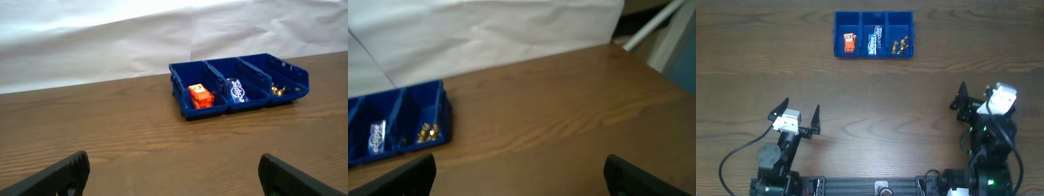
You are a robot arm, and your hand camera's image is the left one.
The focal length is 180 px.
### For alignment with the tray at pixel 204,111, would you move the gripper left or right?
right

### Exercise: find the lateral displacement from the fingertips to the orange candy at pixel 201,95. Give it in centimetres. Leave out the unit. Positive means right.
5.0

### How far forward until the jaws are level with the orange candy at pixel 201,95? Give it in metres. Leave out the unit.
0.295

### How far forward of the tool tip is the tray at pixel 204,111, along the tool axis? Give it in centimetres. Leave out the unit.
26.1

